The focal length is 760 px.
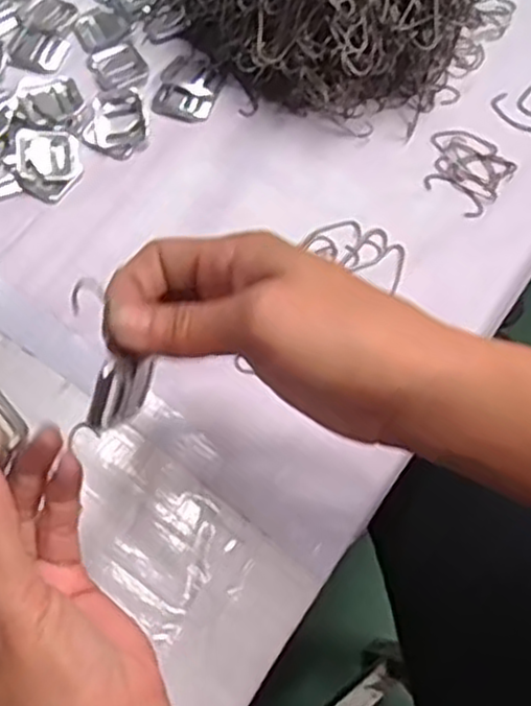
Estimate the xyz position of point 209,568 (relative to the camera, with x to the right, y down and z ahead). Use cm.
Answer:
(-2.7, 10.1, 36.2)

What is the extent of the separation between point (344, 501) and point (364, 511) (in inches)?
0.41

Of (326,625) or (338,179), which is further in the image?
(326,625)

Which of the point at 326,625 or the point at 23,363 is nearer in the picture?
the point at 23,363

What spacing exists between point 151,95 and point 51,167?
0.08 metres

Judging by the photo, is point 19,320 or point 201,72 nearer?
point 19,320

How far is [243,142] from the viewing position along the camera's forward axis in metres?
0.45

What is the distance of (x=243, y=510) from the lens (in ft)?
1.22

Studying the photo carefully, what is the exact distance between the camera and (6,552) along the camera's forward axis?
0.25m

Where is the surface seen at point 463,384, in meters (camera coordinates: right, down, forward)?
(0.063, 0.010, 0.248)

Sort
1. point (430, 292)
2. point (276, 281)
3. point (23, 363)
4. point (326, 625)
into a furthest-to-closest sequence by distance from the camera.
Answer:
1. point (326, 625)
2. point (430, 292)
3. point (23, 363)
4. point (276, 281)

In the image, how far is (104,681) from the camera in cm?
25.0

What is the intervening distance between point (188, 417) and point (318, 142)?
18.6 cm

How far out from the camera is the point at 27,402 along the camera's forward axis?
1.253 feet

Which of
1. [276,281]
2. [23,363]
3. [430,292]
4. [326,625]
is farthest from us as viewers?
[326,625]

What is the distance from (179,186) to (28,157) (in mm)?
87

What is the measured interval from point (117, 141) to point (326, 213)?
0.422 feet

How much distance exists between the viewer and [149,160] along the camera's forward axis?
1.419 ft

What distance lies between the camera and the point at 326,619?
106.4 cm

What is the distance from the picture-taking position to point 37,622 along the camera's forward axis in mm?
246

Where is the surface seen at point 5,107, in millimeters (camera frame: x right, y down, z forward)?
(-151, -143, 428)

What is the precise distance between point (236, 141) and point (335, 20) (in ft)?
0.28

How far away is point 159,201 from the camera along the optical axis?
1.384 ft
